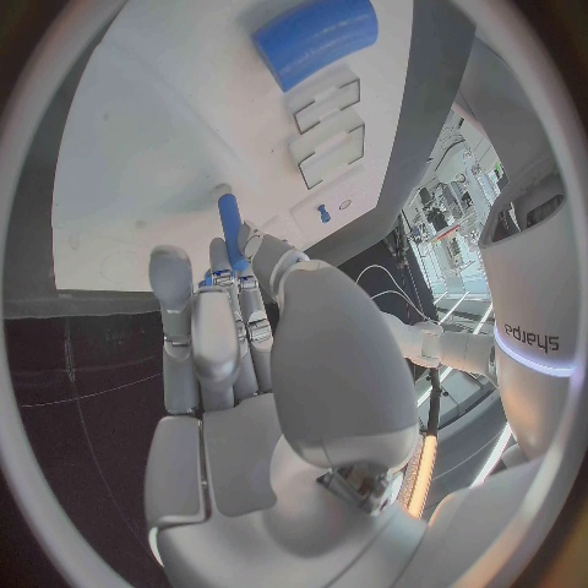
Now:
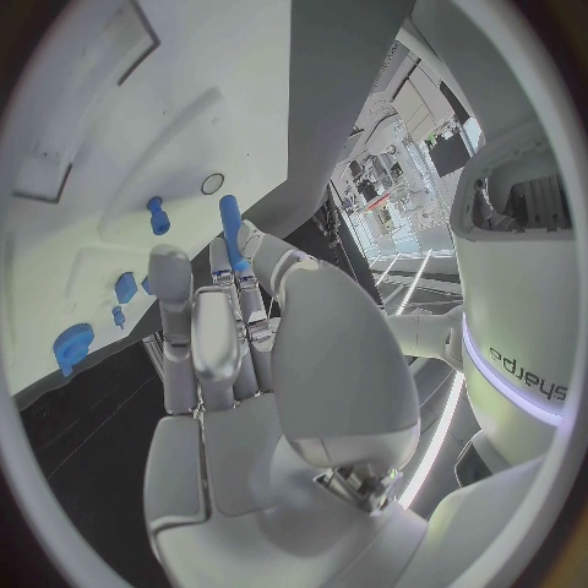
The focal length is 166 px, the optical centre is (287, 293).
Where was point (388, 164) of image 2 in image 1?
[459, 193]
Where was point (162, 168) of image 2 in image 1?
[327, 191]
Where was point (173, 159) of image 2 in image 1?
[333, 189]
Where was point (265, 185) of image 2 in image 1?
[362, 209]
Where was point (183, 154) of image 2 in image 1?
[337, 187]
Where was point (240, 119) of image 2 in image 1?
[362, 175]
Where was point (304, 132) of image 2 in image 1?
[389, 180]
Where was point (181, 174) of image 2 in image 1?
[332, 196]
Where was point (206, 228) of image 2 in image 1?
[325, 229]
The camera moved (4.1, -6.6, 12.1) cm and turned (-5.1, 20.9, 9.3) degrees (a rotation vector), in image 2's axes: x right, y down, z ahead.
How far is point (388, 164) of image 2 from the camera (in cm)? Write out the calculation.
In image 1: (459, 193)
Lens distortion: too large to triangulate
Depth ≈ 241.7 cm
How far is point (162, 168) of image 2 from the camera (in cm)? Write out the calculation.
In image 1: (327, 191)
Lens distortion: too large to triangulate
Depth ≈ 7.7 cm
